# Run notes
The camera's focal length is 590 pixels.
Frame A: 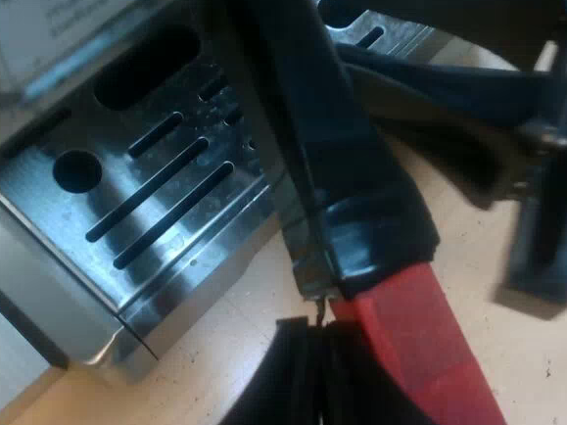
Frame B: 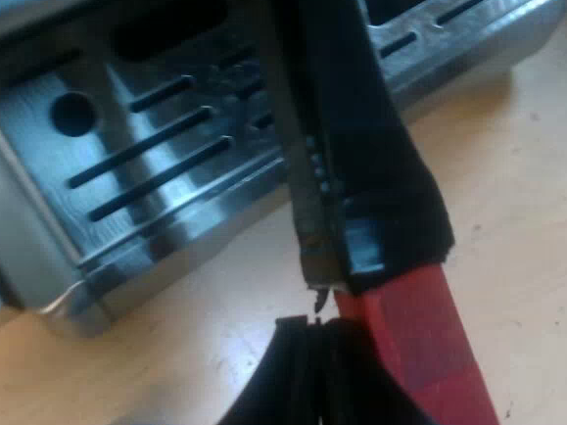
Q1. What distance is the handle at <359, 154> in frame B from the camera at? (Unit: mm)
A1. 112 millimeters

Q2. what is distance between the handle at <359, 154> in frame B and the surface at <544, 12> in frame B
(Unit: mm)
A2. 269 millimeters

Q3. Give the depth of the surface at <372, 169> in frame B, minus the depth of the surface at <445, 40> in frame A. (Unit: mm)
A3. -221 millimeters

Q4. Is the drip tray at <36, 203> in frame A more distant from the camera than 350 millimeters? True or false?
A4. False

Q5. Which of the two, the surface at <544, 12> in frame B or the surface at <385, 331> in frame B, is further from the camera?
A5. The surface at <544, 12> in frame B

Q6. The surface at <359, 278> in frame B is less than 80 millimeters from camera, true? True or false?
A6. False

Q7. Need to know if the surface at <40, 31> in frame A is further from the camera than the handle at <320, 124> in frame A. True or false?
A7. False

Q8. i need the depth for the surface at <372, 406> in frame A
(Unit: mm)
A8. 82 millimeters

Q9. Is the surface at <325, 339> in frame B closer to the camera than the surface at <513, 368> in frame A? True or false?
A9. True

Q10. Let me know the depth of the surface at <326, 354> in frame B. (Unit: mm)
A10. 101 millimeters

